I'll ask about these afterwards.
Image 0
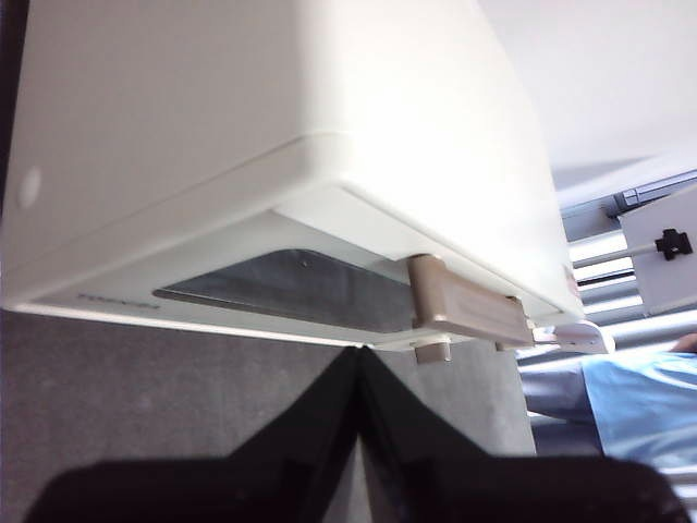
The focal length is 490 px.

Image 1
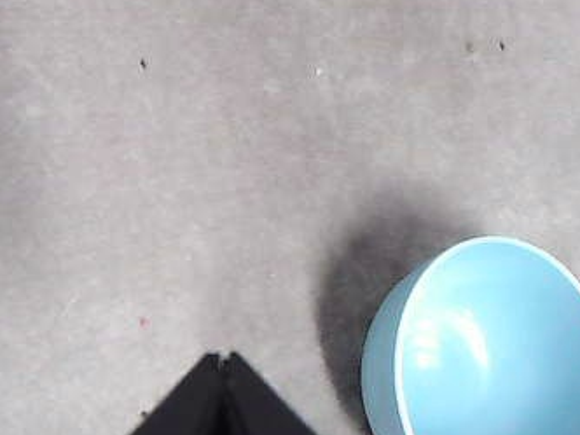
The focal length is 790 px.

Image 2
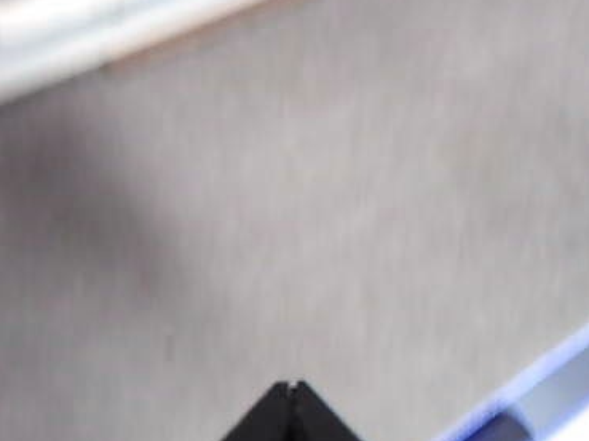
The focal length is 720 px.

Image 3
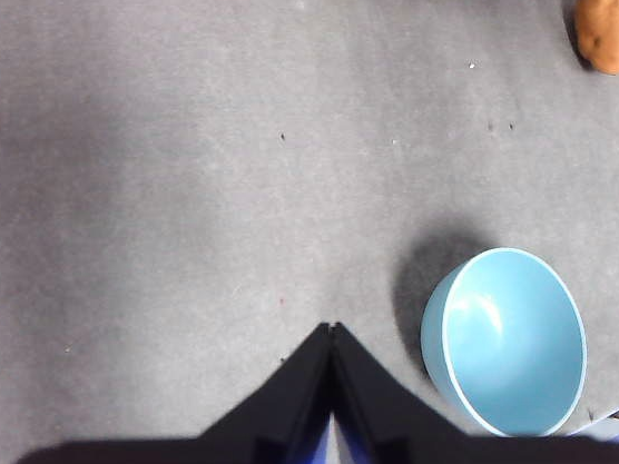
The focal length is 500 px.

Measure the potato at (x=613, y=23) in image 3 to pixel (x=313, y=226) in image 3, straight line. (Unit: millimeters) approx. 354 mm
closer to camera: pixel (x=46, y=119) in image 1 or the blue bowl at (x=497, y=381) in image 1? pixel (x=46, y=119) in image 1
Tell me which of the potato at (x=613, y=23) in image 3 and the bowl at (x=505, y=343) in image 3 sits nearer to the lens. the bowl
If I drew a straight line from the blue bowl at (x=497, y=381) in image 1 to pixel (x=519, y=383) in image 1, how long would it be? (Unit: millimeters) approx. 10 mm
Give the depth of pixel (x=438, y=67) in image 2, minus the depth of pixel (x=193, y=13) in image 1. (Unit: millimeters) 65 mm
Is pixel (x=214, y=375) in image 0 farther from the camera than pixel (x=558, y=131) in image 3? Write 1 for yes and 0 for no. 0
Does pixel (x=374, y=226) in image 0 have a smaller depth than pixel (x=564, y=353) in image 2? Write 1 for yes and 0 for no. 1
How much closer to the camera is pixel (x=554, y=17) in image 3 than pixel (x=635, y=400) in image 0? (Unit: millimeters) 936 mm
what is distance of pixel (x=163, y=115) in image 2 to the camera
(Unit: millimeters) approx. 378 mm
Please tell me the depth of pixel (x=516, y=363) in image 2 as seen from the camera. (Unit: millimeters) approx. 365 mm
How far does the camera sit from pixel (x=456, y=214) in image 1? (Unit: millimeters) approx. 407 mm
